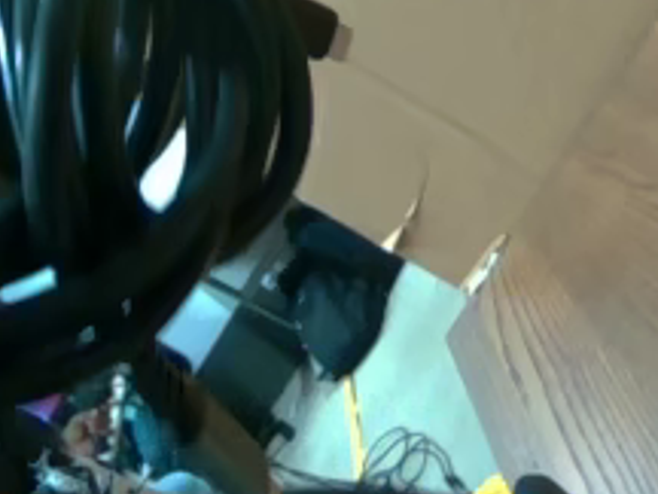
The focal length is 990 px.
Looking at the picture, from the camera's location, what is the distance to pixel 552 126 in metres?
1.002

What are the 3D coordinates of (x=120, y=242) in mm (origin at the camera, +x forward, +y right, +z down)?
(110, -23, -1)

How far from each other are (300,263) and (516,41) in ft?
8.268

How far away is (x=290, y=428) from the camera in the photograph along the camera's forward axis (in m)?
3.608

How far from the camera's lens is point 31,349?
0.108 meters

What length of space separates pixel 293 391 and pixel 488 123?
2.778 meters

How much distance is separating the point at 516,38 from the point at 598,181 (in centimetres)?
17.2

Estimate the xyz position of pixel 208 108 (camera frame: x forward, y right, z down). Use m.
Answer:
(0.118, -0.014, -0.017)

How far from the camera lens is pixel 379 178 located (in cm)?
100.8

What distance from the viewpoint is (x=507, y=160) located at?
1.010 m

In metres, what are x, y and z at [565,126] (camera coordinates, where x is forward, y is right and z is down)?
(1.003, 0.241, -0.123)

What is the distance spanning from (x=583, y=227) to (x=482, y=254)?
0.162 m

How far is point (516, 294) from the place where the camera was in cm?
95.5

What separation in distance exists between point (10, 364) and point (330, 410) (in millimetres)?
3334

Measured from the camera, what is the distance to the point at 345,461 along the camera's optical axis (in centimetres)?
304.8

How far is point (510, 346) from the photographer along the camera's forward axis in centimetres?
91.8

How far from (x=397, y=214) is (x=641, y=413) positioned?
15.04 inches

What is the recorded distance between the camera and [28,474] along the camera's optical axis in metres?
0.498
